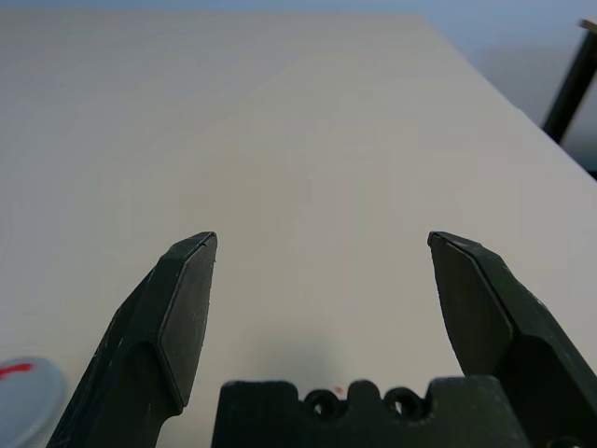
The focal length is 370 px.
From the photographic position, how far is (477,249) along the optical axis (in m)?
0.103

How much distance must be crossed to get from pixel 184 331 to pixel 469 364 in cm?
7.3

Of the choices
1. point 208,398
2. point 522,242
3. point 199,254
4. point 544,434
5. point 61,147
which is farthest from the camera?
point 61,147

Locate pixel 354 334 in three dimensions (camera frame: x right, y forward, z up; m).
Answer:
(0.038, 0.225, -0.068)

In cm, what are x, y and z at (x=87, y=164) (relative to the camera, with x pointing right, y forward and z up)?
(-20.9, 37.3, 6.0)

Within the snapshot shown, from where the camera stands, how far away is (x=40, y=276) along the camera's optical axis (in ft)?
0.852

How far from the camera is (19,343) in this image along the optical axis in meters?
0.216

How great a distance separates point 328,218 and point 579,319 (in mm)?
187

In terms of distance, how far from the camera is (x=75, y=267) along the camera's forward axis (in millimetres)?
268

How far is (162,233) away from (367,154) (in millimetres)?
218

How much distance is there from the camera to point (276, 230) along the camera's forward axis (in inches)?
11.81

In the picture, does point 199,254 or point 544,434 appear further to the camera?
point 199,254

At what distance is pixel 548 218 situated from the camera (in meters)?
0.312

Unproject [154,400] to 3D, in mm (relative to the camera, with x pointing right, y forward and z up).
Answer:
(-31, 83, -40)

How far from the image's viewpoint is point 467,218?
1.018 ft

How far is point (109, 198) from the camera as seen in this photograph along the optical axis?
33.0 cm

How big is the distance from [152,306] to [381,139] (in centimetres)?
36.2

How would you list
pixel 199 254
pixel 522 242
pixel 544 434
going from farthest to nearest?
pixel 522 242 > pixel 199 254 > pixel 544 434

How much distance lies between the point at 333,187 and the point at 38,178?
289mm

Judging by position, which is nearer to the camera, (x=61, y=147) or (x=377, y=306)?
(x=377, y=306)

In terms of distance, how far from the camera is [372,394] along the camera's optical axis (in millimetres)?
60

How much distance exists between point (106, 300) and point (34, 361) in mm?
52

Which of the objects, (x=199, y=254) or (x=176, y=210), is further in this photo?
(x=176, y=210)
